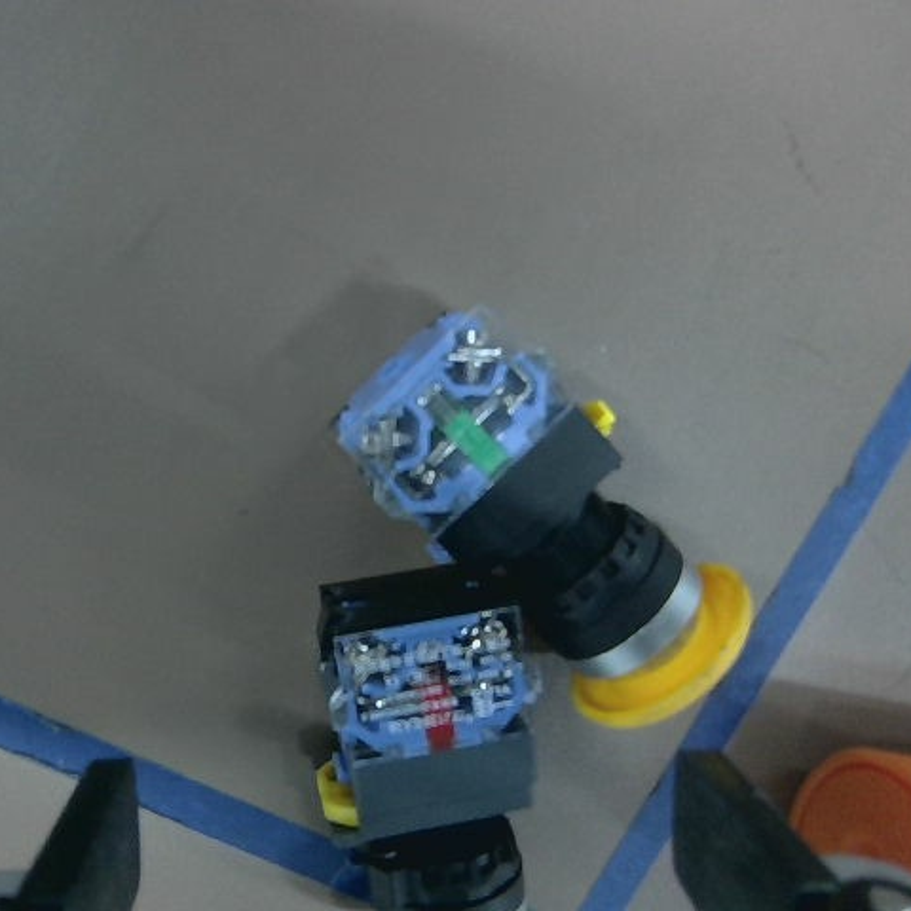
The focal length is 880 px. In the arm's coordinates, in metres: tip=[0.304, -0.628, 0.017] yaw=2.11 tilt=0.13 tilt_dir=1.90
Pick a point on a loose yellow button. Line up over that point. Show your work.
Loose yellow button: pixel (532, 503)
Where the gripper would land: (398, 774)
Gap right in the image ≈ 0.022 m
Gap up in the image ≈ 0.051 m
Image right, in the arm's axes = (cos(yaw), sin(yaw)) = (cos(2.11), sin(2.11)) = (-0.513, 0.858)
Image up, in the arm's axes = (-sin(yaw), cos(yaw)) = (-0.858, -0.513)
Move = gap right × image right + gap up × image up = 0.022 × (-0.513, 0.858) + 0.051 × (-0.858, -0.513) = (-0.055, -0.007) m
New position = tip + move = (0.304, -0.628) + (-0.055, -0.007) = (0.249, -0.635) m
Distance to move = √((-0.055)² + (-0.007)²) = 0.055 m
Already lined up (within 0.02 m)? 0.055 ≥ 0.02, so no
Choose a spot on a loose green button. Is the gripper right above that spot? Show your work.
Loose green button: pixel (477, 443)
Where the gripper would land: (398, 774)
Gap right in the image ≈ 0.013 m
Gap up in the image ≈ 0.061 m
Image right, in the arm's axes = (cos(yaw), sin(yaw)) = (cos(2.11), sin(2.11)) = (-0.513, 0.858)
Image up, in the arm's axes = (-sin(yaw), cos(yaw)) = (-0.858, -0.513)
Move = gap right × image right + gap up × image up = 0.013 × (-0.513, 0.858) + 0.061 × (-0.858, -0.513) = (-0.059, -0.020) m
New position = tip + move = (0.304, -0.628) + (-0.059, -0.020) = (0.245, -0.648) m
Distance to move = √((-0.059)² + (-0.020)²) = 0.062 m
Lined up (within 0.02 m)? 0.062 ≥ 0.02, so no
